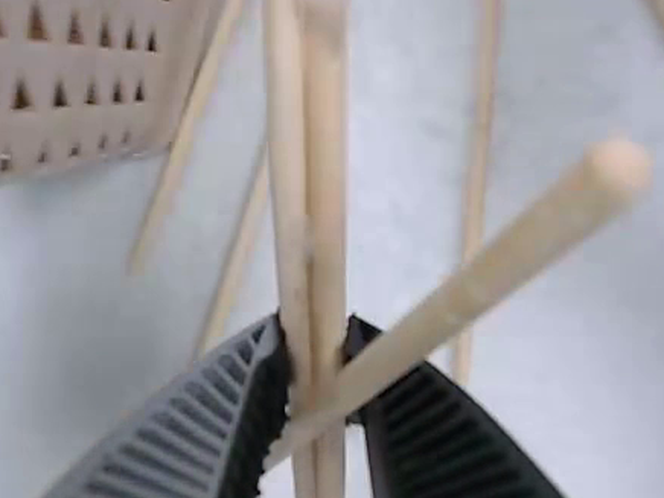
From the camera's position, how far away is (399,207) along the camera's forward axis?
0.23m

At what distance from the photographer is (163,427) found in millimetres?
101

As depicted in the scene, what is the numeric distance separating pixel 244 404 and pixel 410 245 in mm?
136

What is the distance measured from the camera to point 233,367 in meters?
0.12

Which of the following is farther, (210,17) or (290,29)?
(210,17)

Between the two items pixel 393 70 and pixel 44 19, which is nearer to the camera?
pixel 44 19

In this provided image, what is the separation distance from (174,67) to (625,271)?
161mm

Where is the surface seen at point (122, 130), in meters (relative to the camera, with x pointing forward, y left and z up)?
(0.201, 0.061, 0.035)

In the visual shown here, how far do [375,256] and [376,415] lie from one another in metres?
0.13

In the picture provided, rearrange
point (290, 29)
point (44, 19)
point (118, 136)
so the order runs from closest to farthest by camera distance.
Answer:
point (290, 29) < point (44, 19) < point (118, 136)

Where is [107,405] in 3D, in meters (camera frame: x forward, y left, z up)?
(0.268, 0.086, -0.060)

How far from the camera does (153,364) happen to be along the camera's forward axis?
0.854 ft

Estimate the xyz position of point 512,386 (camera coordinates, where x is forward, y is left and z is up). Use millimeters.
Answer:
(250, -64, -48)

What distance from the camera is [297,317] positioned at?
0.13 m

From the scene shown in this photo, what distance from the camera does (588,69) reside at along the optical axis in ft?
0.69

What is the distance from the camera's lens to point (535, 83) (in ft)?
0.70

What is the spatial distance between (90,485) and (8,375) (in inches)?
7.95

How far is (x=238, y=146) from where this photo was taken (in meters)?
0.23

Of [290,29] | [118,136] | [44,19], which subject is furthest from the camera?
[118,136]

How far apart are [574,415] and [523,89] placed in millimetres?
117

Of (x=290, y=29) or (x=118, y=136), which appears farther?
(x=118, y=136)

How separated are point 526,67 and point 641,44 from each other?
0.03 metres

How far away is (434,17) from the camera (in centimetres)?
21.0
